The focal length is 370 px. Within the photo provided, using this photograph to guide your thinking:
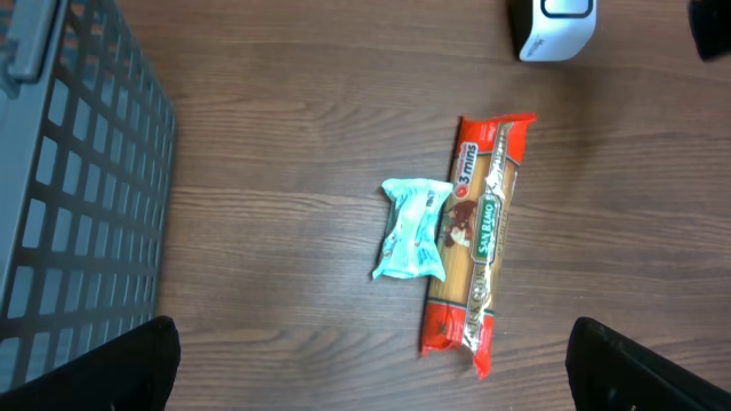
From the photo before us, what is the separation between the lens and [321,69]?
0.500 metres

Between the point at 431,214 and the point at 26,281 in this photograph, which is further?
the point at 431,214

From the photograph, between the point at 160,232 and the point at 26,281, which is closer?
the point at 26,281

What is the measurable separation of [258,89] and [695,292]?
62.4 cm

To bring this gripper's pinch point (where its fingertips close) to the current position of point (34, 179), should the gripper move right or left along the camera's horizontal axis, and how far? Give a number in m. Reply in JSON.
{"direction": "left", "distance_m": 0.177}

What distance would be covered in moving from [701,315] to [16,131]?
69.2 cm

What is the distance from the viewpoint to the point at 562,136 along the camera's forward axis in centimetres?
50.9

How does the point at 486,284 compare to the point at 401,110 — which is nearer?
the point at 486,284

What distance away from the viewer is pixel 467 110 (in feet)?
1.656

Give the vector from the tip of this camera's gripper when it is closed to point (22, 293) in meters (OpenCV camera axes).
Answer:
(-0.189, 0.014, 0.106)

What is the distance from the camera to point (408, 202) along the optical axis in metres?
0.432

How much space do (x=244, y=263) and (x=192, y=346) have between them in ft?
0.349

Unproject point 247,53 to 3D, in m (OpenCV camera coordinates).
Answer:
(-0.163, -0.206, 0.495)

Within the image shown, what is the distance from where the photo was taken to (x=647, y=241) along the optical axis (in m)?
0.484

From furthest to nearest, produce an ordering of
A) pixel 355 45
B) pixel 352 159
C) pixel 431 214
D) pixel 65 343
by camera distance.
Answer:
pixel 355 45 → pixel 352 159 → pixel 431 214 → pixel 65 343

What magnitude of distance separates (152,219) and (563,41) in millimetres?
555

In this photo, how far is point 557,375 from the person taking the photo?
0.436 metres

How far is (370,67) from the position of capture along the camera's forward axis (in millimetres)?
506

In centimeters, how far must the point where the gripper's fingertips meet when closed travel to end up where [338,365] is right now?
35.7

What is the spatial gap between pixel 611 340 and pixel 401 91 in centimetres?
46.3

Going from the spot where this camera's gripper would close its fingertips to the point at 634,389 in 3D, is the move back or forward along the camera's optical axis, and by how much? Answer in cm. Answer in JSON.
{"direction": "back", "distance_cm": 2.8}

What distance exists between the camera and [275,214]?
0.451 meters

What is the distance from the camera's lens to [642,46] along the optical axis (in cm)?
55.7

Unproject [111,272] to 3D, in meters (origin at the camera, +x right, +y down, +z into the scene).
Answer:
(-0.211, 0.054, 0.301)

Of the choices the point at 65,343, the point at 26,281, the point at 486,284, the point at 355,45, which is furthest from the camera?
the point at 355,45

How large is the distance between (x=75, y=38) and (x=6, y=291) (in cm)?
16.2

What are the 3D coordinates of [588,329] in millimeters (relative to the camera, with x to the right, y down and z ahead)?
(50, 28, 84)
